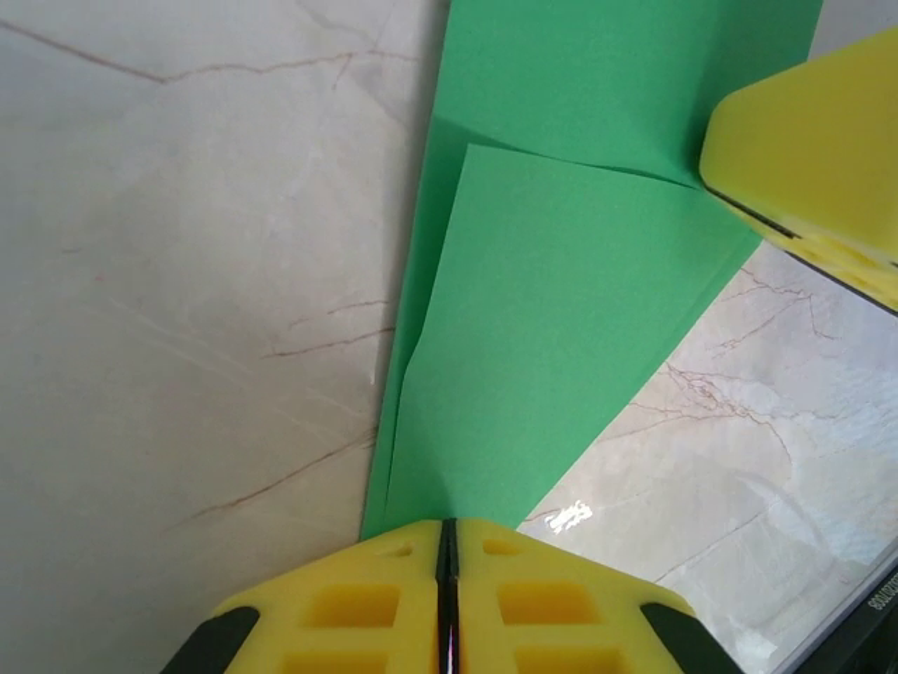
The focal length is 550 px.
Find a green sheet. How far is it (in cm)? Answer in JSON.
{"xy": [597, 83], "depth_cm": 8.4}
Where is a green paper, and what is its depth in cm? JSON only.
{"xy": [540, 340], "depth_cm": 9.2}
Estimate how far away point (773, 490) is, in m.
0.172
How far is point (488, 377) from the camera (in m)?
0.088
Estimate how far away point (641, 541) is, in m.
0.133
